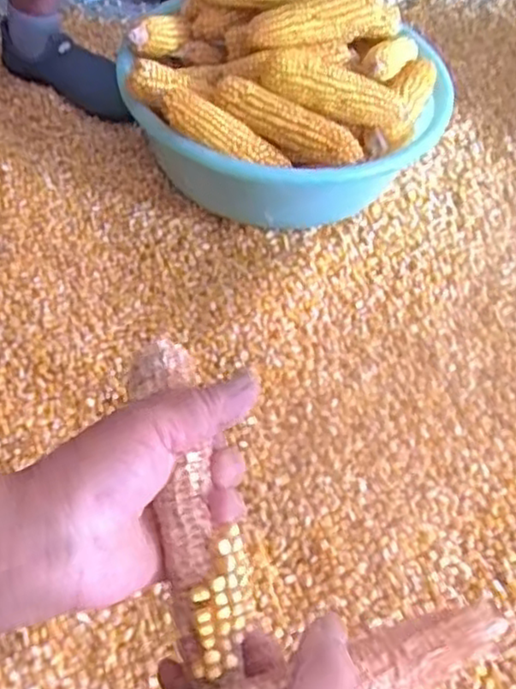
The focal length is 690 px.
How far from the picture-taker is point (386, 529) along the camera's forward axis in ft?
2.220

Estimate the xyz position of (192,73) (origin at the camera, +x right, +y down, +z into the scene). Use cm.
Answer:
(-8.4, -34.9, 87.3)

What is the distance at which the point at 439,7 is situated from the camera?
1.316m

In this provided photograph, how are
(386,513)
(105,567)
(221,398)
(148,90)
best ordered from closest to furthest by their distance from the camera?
(105,567) < (221,398) < (386,513) < (148,90)

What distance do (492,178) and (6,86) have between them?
0.802 m

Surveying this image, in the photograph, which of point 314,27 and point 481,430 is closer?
point 481,430

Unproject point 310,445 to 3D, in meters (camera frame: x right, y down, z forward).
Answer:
(0.054, 0.104, 0.716)

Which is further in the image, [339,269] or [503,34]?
[503,34]

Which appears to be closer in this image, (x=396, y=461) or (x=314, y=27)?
(x=396, y=461)

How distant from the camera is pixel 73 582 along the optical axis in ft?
0.876

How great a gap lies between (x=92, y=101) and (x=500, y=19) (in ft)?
2.414

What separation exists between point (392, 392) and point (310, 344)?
0.355ft

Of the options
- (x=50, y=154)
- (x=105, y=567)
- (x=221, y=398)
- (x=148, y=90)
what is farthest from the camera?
(x=50, y=154)

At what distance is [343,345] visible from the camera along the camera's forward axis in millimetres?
813

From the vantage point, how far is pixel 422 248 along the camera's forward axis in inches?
35.89

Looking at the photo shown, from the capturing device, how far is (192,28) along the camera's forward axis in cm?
95.3

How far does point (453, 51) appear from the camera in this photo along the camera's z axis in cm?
119.5

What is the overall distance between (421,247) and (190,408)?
2.220 ft

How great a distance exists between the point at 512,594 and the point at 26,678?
44.5cm

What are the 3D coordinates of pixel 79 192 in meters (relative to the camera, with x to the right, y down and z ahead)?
(-0.253, -0.215, 0.956)

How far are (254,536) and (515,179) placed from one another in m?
0.653

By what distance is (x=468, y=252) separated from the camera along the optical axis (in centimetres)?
91.0

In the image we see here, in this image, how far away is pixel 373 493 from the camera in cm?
69.0
